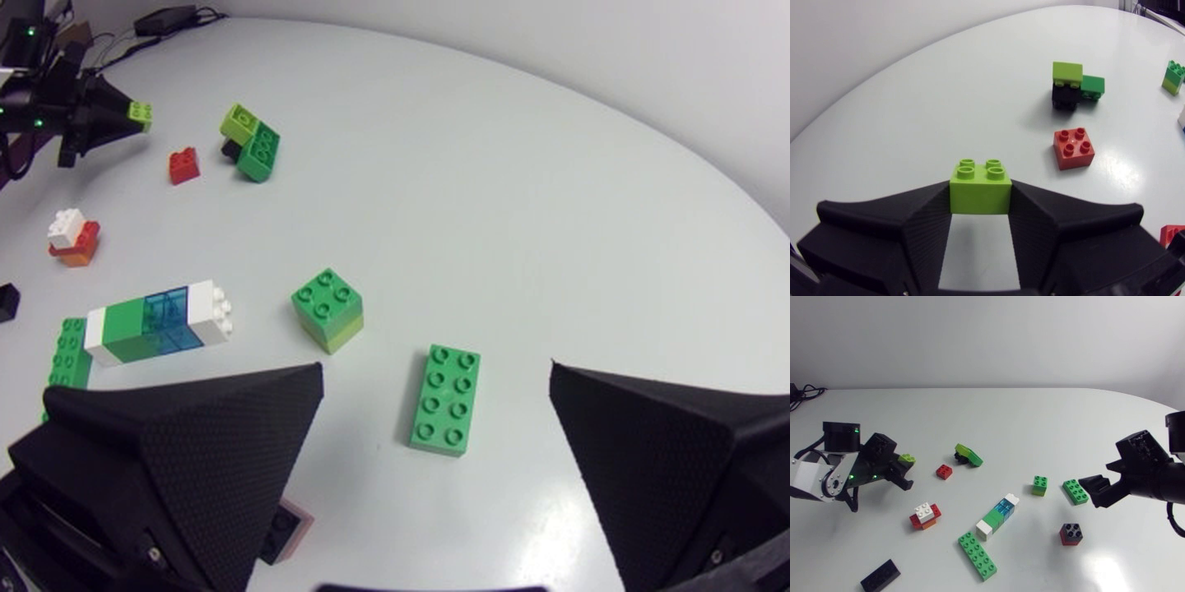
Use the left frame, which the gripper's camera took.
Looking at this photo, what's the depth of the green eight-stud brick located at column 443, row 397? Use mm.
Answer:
208mm
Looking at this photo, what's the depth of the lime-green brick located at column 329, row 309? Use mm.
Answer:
207mm
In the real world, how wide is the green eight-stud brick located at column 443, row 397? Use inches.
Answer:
1.2in
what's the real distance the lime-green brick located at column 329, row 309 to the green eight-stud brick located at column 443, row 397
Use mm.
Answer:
82mm
